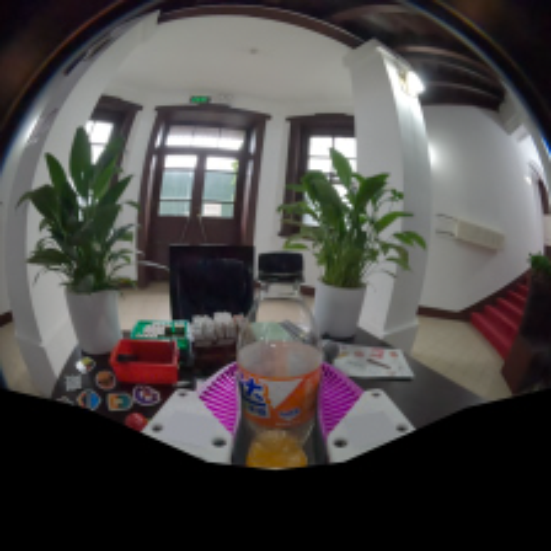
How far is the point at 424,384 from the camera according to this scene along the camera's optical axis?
14.41 inches

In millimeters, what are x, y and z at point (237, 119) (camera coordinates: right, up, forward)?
(-690, 2708, 2982)

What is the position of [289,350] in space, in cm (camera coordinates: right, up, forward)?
(0.6, -3.8, 10.1)

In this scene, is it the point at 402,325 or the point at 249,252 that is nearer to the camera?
the point at 249,252

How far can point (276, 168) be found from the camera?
338.9 centimetres

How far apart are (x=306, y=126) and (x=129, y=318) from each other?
4.140m

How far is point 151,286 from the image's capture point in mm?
3196

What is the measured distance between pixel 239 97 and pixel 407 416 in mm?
4346

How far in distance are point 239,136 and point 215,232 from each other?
1906 millimetres

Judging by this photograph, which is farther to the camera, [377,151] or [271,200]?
[271,200]

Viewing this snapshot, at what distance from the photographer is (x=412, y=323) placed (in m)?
1.359

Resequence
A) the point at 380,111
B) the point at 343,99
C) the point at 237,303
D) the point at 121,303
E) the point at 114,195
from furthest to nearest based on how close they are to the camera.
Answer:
the point at 343,99, the point at 121,303, the point at 380,111, the point at 237,303, the point at 114,195

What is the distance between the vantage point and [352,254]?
572 mm

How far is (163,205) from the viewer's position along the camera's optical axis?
325.2 centimetres

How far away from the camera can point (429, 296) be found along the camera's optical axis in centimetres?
284.1

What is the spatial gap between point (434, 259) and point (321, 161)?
2546 millimetres

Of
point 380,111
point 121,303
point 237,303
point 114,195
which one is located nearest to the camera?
point 114,195

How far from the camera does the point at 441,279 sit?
2704 mm

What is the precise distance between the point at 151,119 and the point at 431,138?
4.833m

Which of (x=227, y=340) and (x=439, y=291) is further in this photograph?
(x=439, y=291)

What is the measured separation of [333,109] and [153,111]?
10.294ft

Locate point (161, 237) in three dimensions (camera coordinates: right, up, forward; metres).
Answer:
(-2.042, 0.652, 3.366)

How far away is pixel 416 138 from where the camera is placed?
107.6 centimetres
